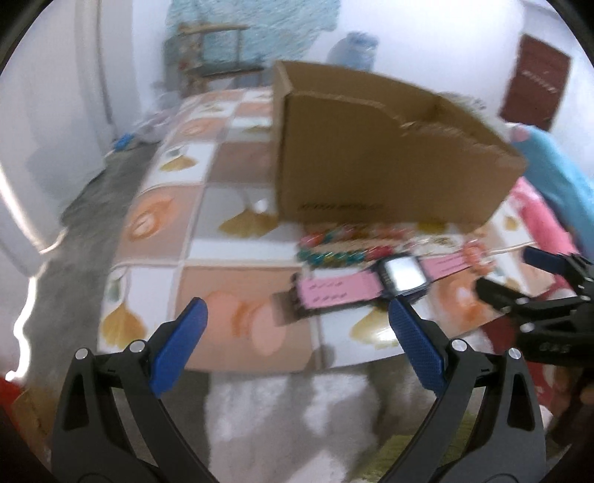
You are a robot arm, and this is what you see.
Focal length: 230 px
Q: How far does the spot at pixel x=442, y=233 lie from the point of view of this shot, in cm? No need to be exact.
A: The depth is 21 cm.
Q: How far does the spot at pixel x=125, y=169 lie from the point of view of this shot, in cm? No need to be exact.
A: The depth is 99 cm.
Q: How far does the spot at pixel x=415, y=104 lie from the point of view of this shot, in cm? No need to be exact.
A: The depth is 33 cm.
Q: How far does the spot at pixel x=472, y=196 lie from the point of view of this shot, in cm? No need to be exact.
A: The depth is 20 cm.
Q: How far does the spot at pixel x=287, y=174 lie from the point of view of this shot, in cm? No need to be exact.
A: The depth is 16 cm.
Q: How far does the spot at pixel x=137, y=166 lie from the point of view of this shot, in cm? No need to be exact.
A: The depth is 101 cm.
